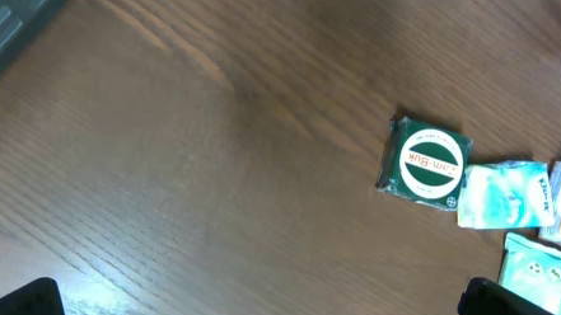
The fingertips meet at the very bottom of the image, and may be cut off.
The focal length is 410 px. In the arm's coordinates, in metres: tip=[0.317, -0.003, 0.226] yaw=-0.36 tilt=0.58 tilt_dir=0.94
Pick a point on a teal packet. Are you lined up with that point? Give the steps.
Teal packet: at (543, 276)
Spot straight below the gripper: (203, 229)
Error right in the picture ≈ 0.284 m
Error up in the picture ≈ -0.039 m
Picture right, in the arm's axes = (cos(yaw), sin(yaw)) = (cos(-0.36), sin(-0.36)) = (0.936, -0.352)
Picture up, in the arm's axes = (-sin(yaw), cos(yaw)) = (0.352, 0.936)
Move = error right * picture right + error up * picture up = 0.284 * (0.936, -0.352) + (-0.039) * (0.352, 0.936) = (0.252, -0.136) m
Goal = tip + move = (0.317, -0.003) + (0.252, -0.136) = (0.569, -0.139) m
Length of the move = sqrt(0.252^2 + (-0.136)^2) = 0.286 m
Lined up (within 0.02 m)? 0.286 >= 0.02, so no
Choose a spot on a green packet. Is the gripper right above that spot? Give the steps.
Green packet: at (425, 156)
Spot straight below the gripper: (203, 229)
Error right in the picture ≈ 0.174 m
Error up in the picture ≈ 0.059 m
Picture right, in the arm's axes = (cos(yaw), sin(yaw)) = (cos(-0.36), sin(-0.36)) = (0.936, -0.352)
Picture up, in the arm's axes = (-sin(yaw), cos(yaw)) = (0.352, 0.936)
Move = error right * picture right + error up * picture up = 0.174 * (0.936, -0.352) + 0.059 * (0.352, 0.936) = (0.184, -0.006) m
Goal = tip + move = (0.317, -0.003) + (0.184, -0.006) = (0.501, -0.009) m
Length of the move = sqrt(0.184^2 + (-0.006)^2) = 0.184 m
Lined up (within 0.02 m)? 0.184 >= 0.02, so no
